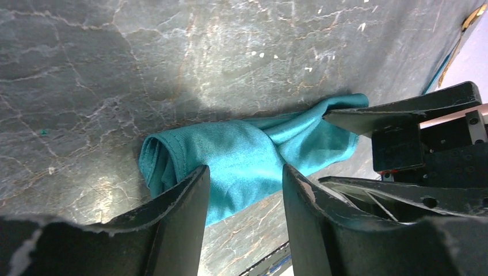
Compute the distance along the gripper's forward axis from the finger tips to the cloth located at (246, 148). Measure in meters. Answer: Roughly 0.017 m
